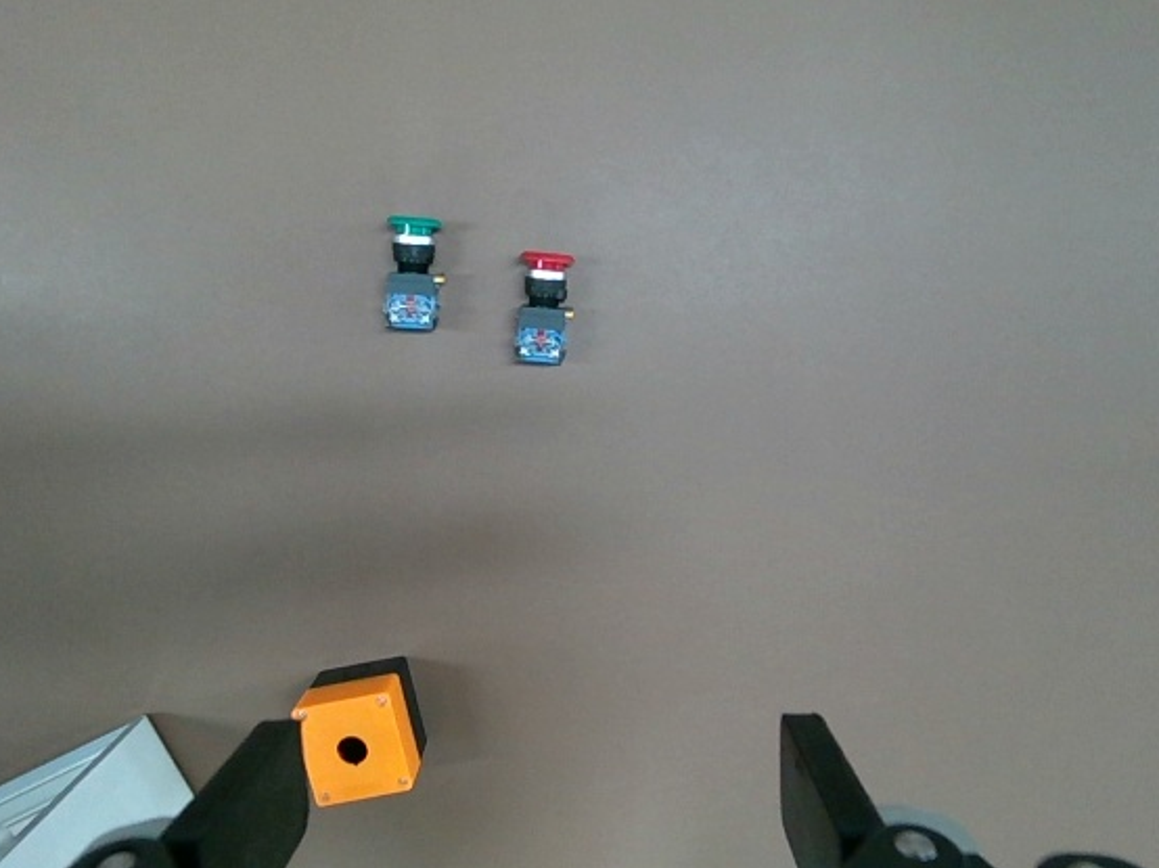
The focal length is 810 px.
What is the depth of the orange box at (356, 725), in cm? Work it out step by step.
Real size ≈ 8.7 cm
Opposite edges: (347, 679), (371, 797)
Size in pixels = sqrt((371 - 347)^2 + (797 - 679)^2) = 120 px
Distance = focal length * real size / size in pixels = 810 * 8.7 / 120 = 58.7 cm
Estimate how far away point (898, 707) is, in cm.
65.5
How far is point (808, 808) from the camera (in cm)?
12.9
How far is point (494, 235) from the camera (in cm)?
58.7
